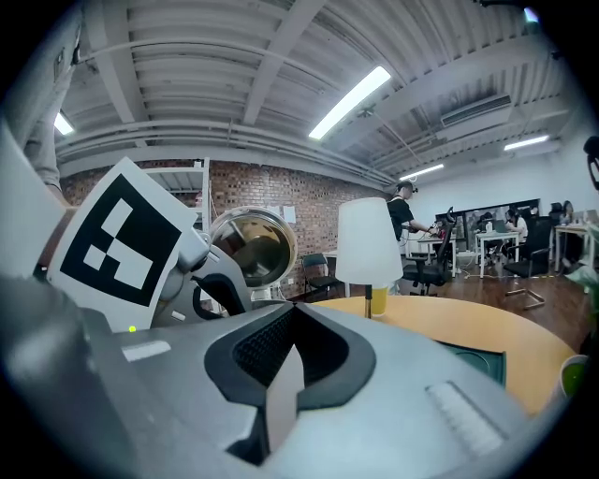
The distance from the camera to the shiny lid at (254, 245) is 18.7 cm.
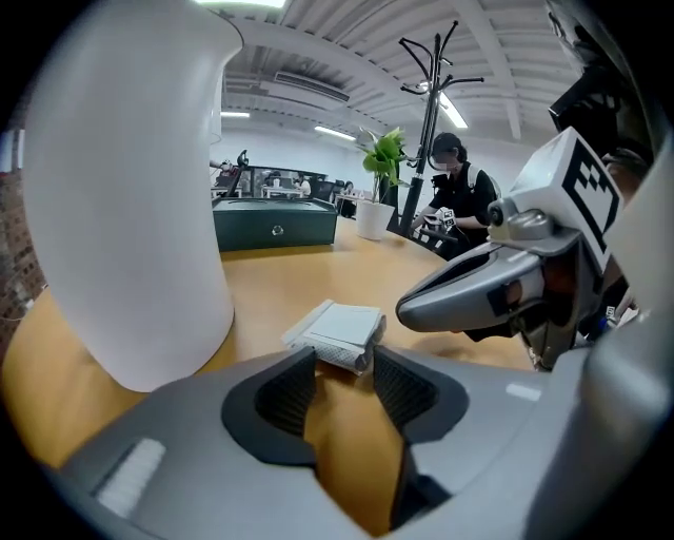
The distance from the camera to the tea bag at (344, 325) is 11.7 cm.
